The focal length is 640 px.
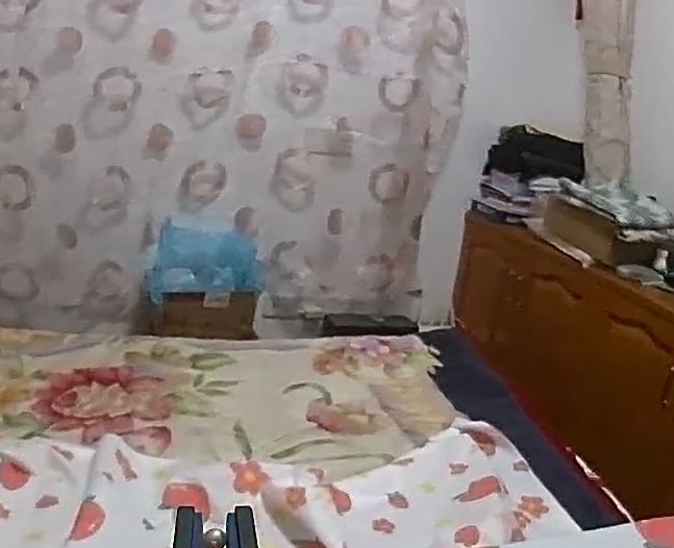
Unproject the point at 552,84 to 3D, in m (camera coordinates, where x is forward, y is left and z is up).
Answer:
(2.385, -0.874, 0.761)

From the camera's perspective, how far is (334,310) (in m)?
2.304

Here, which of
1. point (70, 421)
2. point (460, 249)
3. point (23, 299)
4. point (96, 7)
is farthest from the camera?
point (460, 249)

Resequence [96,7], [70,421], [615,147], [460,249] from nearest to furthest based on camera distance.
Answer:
1. [70,421]
2. [96,7]
3. [615,147]
4. [460,249]

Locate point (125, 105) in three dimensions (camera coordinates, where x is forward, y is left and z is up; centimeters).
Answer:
(192.3, 65.1, 55.3)

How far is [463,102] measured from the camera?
2.308 meters

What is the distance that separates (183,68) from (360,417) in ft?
4.292

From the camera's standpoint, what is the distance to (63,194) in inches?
75.49

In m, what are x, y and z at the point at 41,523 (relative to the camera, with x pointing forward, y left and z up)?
(0.716, 0.376, -0.319)

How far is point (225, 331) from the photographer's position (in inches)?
77.26

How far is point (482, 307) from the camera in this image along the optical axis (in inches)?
92.64

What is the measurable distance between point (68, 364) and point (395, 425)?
26.85 inches

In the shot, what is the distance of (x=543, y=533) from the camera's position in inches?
35.70

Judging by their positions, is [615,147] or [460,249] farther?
[460,249]

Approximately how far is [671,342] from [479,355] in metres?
0.527

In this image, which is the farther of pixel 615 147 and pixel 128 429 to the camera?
pixel 615 147

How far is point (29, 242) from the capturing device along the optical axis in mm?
1915

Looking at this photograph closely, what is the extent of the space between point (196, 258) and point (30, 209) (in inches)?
22.46

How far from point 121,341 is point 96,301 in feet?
2.508

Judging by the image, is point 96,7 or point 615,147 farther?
point 615,147

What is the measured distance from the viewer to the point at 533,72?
2352mm

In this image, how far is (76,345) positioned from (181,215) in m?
0.858

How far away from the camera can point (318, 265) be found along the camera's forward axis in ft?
7.414
